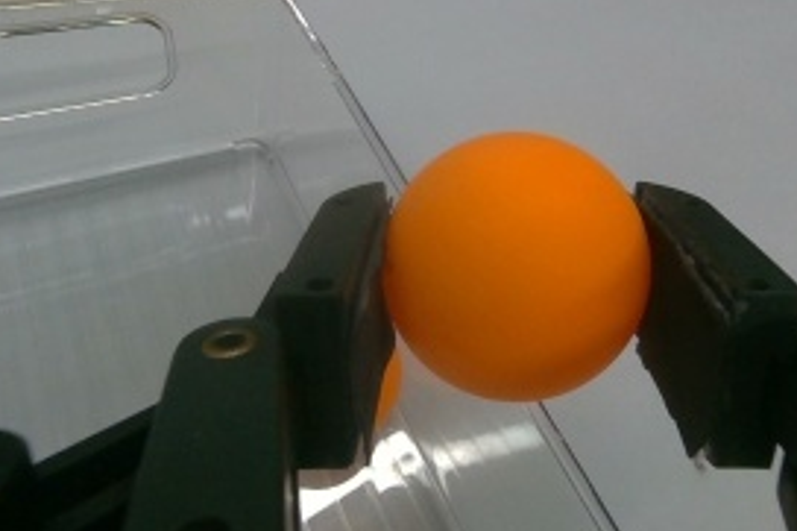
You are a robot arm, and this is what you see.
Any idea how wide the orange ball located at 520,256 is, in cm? My estimate is 3.6 cm.
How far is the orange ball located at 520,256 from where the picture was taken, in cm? The depth is 7.4 cm.
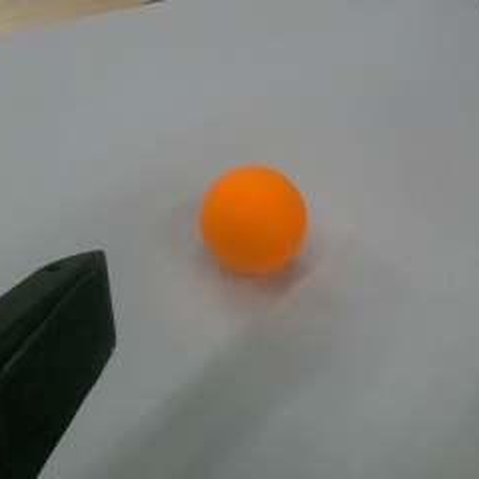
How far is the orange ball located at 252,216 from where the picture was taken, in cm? The depth is 14.7 cm.
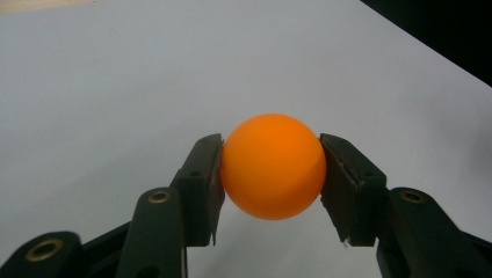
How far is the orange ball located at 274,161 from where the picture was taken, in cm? The depth is 7.3 cm.
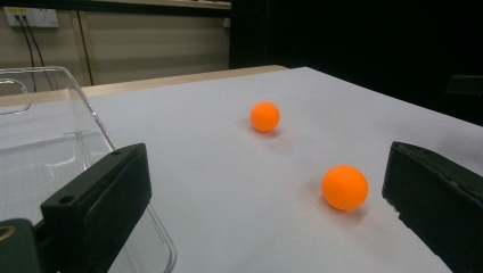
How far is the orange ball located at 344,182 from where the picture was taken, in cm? The depth is 20.9 cm.
